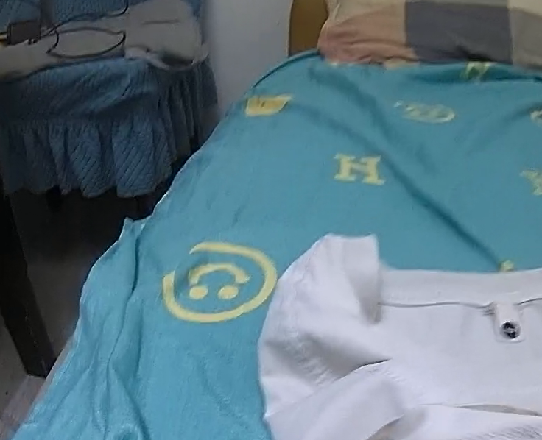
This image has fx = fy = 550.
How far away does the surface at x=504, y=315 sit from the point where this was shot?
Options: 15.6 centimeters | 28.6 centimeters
28.6 centimeters
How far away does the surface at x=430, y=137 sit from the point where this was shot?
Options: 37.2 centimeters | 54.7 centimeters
54.7 centimeters
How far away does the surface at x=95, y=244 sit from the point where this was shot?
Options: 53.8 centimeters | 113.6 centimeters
113.6 centimeters
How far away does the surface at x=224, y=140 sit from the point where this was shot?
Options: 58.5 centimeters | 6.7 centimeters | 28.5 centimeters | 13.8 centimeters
58.5 centimeters
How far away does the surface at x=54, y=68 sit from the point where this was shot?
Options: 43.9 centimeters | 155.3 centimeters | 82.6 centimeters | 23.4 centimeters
82.6 centimeters
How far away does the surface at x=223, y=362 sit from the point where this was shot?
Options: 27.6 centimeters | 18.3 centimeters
27.6 centimeters
